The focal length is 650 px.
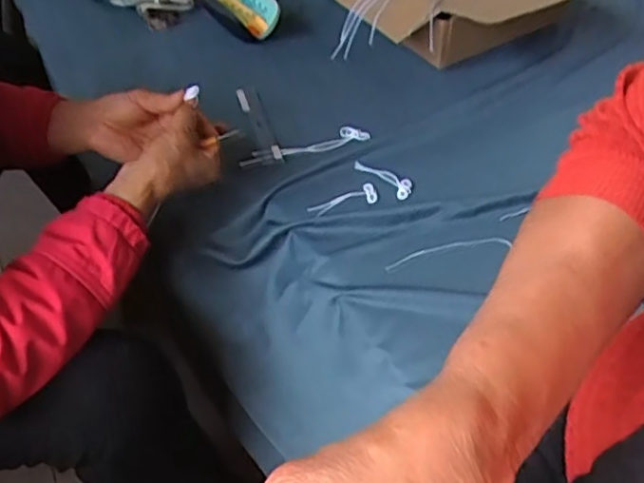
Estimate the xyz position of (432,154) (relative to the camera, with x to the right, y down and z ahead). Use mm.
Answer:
(141, -111, 834)

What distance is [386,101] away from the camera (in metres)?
0.891

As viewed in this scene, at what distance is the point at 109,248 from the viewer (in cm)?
60.9

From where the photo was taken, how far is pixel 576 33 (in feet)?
3.464

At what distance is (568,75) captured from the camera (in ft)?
3.295

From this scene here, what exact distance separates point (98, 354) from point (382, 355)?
0.905 feet

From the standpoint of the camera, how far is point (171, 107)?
695 millimetres

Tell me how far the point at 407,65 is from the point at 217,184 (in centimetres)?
35.0

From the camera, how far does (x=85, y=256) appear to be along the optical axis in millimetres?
597

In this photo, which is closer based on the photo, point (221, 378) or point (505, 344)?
point (505, 344)

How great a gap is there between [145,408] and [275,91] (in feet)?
1.478

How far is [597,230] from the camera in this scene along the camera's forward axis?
1.073ft

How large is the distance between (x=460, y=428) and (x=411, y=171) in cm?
59.3

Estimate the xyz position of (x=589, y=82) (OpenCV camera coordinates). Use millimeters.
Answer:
(421, -251, 1028)

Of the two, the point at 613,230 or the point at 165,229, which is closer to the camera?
the point at 613,230

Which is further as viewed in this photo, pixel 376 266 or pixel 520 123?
pixel 520 123

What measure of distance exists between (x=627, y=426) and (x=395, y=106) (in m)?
0.588

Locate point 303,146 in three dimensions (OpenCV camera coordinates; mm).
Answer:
(-23, -118, 817)

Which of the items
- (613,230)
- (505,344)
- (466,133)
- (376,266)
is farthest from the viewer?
(466,133)

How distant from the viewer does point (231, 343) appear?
790mm

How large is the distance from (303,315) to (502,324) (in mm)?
469

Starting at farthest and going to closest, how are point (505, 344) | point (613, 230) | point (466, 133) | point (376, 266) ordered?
point (466, 133) → point (376, 266) → point (613, 230) → point (505, 344)

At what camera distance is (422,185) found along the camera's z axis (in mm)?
800
